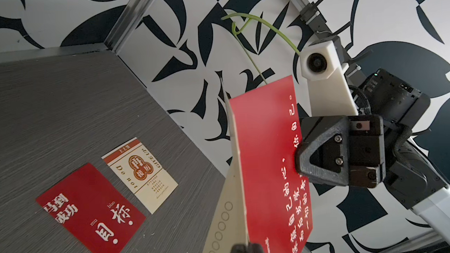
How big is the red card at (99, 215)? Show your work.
Actual size ≈ 14.2 cm
Edge pixels: (61, 181), (128, 241)
Size in the image = √((128 − 61)² + (241 − 181)²) = 90 px
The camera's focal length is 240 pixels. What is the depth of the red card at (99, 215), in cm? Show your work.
Distance from the camera = focal length × actual size / size in the image = 240 × 14.2 / 90 = 37.9 cm
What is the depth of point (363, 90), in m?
0.293
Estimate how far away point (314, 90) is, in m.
0.246
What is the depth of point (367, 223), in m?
0.758
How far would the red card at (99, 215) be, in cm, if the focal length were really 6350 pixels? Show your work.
Distance from the camera = focal length × actual size / size in the image = 6350 × 14.2 / 90 = 1001.9 cm
